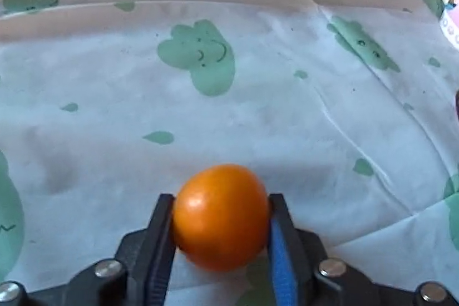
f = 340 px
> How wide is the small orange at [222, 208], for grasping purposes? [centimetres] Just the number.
3.1
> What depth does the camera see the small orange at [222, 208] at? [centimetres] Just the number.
10.1
